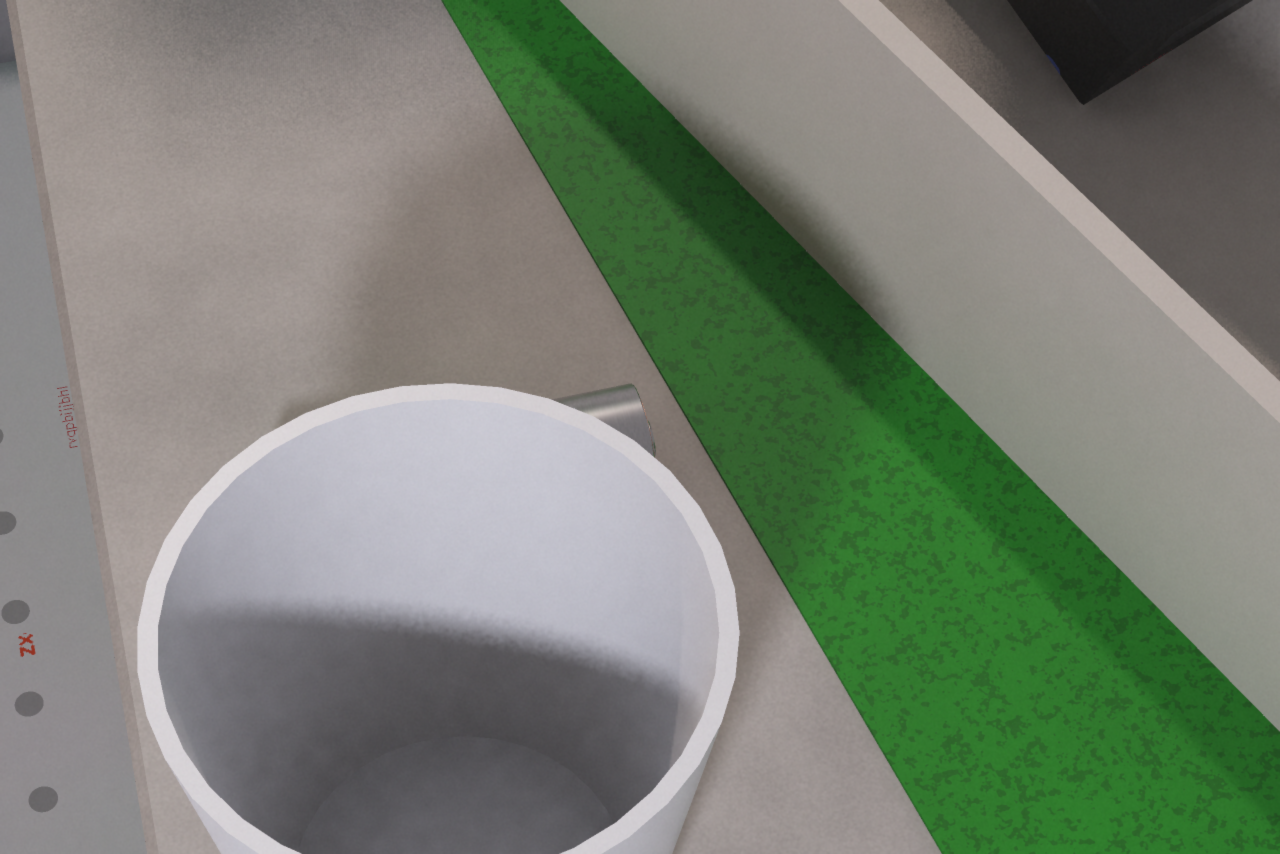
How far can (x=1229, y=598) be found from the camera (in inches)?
23.61

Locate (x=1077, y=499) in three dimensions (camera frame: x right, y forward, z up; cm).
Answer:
(7.8, 62.8, -1.3)

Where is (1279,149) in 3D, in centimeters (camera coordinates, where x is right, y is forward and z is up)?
(12.4, 67.9, 5.4)

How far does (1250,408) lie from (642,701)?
108 mm

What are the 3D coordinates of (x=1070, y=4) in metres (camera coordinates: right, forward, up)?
(0.082, 0.668, 0.080)

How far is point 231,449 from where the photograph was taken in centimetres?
64.4

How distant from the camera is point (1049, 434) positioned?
2.047 feet

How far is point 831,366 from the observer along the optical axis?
0.653m

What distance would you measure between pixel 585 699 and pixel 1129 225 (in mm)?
156

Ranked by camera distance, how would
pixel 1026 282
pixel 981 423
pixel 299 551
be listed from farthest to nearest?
pixel 981 423 > pixel 1026 282 > pixel 299 551

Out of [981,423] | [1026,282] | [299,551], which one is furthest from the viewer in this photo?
[981,423]

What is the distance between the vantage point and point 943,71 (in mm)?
596

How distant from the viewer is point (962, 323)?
2.066 feet

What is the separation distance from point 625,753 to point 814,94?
5.06 inches

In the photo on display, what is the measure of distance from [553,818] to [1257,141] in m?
0.200

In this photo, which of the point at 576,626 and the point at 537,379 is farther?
the point at 537,379

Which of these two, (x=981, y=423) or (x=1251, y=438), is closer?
(x=1251, y=438)

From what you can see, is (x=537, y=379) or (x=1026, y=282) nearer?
(x=1026, y=282)

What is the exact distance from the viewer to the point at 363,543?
56.5 cm

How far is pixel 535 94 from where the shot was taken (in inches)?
27.17

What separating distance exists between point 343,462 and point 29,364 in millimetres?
1285

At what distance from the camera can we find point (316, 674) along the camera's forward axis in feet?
1.897

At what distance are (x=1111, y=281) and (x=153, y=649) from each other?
0.170m
